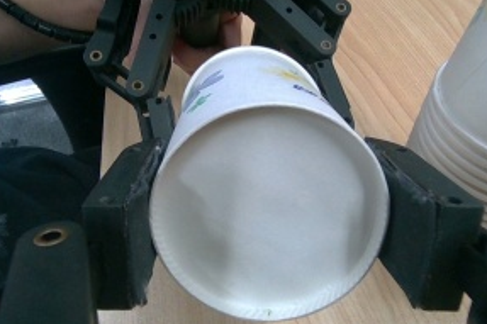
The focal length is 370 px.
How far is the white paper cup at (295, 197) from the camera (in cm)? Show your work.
Real span ≈ 5.0 cm
Endpoints: (167, 154), (384, 228)
Span in pixels = sqrt((384 - 167)^2 + (228 - 154)^2) = 229 px
Depth = focal length * real span / span in pixels = 370 * 5.0 / 229 = 8.1 cm
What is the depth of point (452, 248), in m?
0.070
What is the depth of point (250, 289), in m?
0.085
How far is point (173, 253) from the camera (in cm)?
8.3
